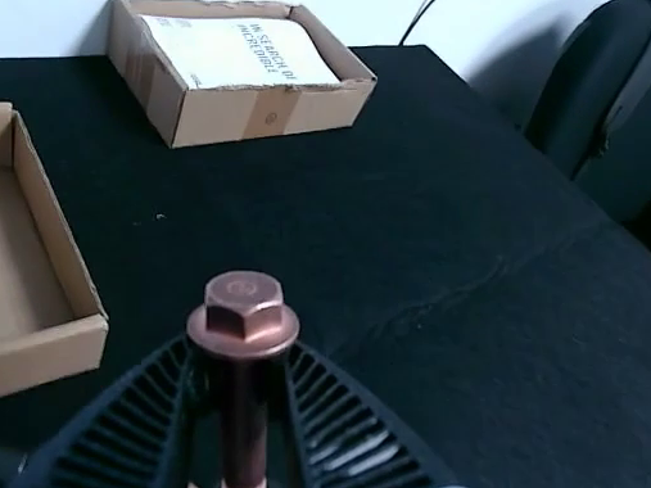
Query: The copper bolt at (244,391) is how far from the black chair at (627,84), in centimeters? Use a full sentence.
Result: The direct distance between the black chair at (627,84) and the copper bolt at (244,391) works out to 95.0 cm.
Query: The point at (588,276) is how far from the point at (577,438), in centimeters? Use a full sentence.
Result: The direct distance between the point at (577,438) and the point at (588,276) works out to 17.8 cm.
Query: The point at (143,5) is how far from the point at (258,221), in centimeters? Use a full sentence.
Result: The direct distance between the point at (258,221) and the point at (143,5) works out to 18.1 cm.
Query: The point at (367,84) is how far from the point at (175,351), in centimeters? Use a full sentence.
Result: The direct distance between the point at (175,351) and the point at (367,84) works out to 41.4 cm.
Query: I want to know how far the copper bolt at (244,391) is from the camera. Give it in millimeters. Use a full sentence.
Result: In this image, the depth of the copper bolt at (244,391) is roughly 115 mm.
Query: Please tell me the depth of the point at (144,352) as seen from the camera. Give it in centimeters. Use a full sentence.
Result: The distance from the camera to the point at (144,352) is 29.6 cm.
